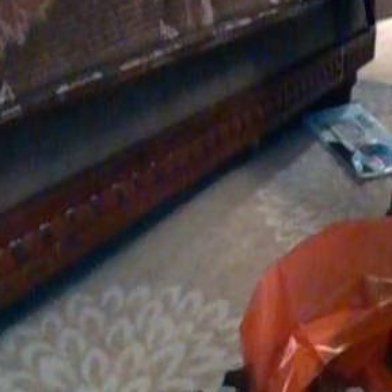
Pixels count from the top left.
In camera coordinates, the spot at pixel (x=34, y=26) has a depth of 48.9 centimetres.
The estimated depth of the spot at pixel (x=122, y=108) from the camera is 69.6 centimetres.
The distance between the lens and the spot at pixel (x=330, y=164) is 105.7 centimetres.
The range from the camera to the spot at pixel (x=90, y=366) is 61.8 centimetres.
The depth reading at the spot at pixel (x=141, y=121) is 72.9 centimetres.
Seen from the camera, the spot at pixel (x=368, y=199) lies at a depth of 91.2 centimetres.
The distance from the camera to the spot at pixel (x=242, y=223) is 87.3 centimetres.
